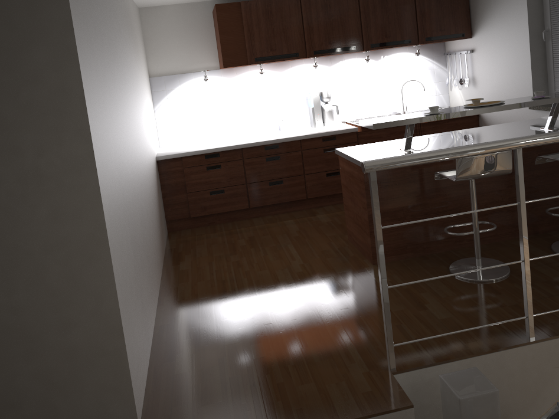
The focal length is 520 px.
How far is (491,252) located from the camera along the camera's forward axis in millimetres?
3905

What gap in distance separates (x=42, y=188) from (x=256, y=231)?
3009 mm

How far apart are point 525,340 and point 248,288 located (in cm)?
181

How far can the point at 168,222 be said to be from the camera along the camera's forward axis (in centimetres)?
535

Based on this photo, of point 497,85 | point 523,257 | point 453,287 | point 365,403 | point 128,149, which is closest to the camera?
point 365,403

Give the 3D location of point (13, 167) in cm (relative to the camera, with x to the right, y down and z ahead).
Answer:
(-110, -17, 213)

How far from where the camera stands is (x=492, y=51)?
5.09 metres

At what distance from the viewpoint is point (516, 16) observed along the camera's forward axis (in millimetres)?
4609

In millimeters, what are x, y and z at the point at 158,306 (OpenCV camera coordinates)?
(-836, 658, 3724)

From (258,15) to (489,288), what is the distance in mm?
3267

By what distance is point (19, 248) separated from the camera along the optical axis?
2221 millimetres

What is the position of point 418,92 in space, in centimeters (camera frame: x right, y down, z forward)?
(168, -139, 609)

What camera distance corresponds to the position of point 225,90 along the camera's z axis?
5.69 meters

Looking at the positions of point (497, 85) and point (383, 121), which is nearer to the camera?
point (383, 121)

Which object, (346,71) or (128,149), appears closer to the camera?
(128,149)

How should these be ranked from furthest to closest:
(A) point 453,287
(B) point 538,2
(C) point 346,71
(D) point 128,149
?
(C) point 346,71
(B) point 538,2
(A) point 453,287
(D) point 128,149

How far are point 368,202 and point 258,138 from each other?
1974mm

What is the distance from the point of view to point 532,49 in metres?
4.53

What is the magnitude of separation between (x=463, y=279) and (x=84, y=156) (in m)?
2.54

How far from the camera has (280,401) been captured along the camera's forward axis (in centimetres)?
258

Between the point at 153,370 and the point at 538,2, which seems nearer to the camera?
the point at 153,370

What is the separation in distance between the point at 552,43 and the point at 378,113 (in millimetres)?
2077

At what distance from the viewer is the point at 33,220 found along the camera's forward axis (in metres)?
2.20
